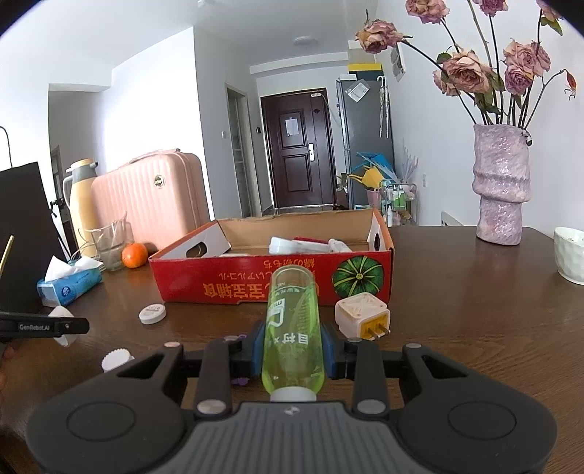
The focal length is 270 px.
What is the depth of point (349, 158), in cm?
281.7
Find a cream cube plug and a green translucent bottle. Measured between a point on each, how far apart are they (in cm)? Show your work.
Cream cube plug: at (361, 315), depth ≈ 24.3 cm
Green translucent bottle: at (292, 370), depth ≈ 10.5 cm
Offset in the image plane ≈ 6.4 cm
Depth offset = 24.3 − 10.5 = 13.8 cm
Straight-line distance = √(offset in the image plane² + depth offset²) = √(6.4² + 13.8²) = 15.2 cm
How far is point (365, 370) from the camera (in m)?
0.074
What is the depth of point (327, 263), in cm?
29.7
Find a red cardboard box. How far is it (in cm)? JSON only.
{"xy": [203, 277], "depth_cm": 33.9}
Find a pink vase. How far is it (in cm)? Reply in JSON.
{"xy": [502, 181], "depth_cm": 38.1}
